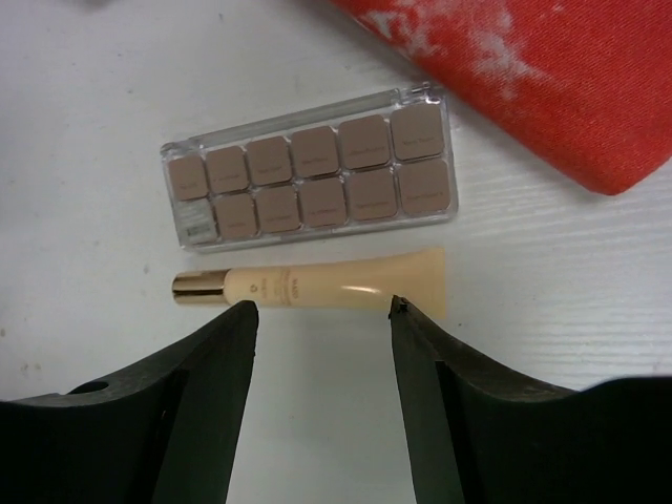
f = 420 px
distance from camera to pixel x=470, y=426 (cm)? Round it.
It's about 6 centimetres away.
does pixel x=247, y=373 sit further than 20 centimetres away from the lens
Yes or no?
no
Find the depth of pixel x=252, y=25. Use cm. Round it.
Looks like 18 centimetres.
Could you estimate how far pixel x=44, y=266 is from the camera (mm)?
I'd say 242 millimetres.
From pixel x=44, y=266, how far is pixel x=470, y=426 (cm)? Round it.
I get 27 centimetres.
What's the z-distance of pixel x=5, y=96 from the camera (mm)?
Close to 225 millimetres.
